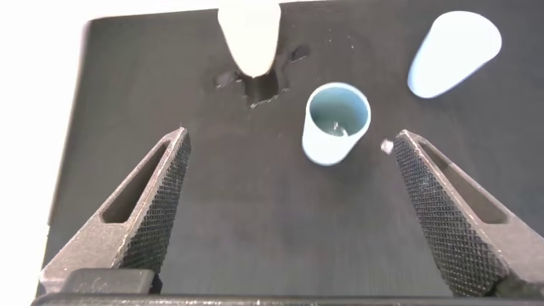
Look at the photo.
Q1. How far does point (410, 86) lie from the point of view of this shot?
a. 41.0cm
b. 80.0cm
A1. a

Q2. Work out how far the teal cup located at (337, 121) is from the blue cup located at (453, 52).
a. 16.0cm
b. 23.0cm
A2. a

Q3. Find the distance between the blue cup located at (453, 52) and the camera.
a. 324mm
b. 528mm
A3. a

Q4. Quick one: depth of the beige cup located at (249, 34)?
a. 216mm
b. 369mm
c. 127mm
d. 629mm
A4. b

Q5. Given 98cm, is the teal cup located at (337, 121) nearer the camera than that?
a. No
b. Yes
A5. b

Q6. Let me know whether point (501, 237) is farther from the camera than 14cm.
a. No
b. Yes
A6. a

